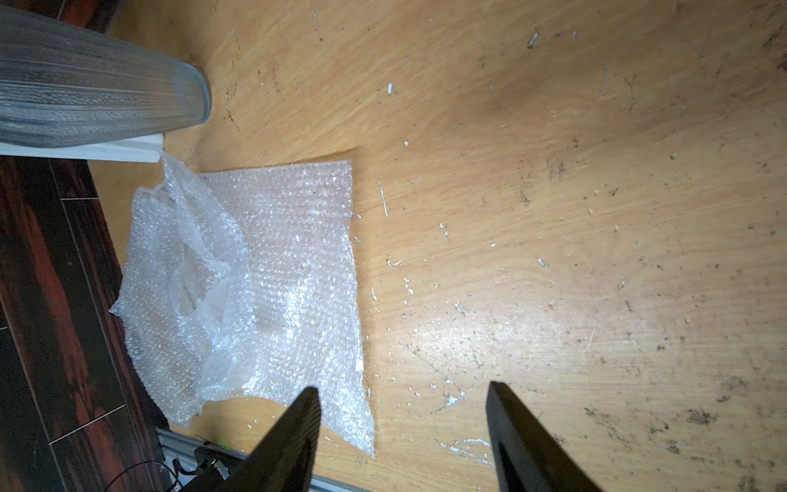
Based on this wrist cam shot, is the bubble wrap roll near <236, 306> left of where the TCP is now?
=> yes
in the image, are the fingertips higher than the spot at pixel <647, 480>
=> yes
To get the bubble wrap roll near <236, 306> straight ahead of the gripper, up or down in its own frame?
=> down
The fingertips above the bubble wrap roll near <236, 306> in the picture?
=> no
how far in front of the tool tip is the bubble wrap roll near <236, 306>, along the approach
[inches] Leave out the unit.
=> 9.3
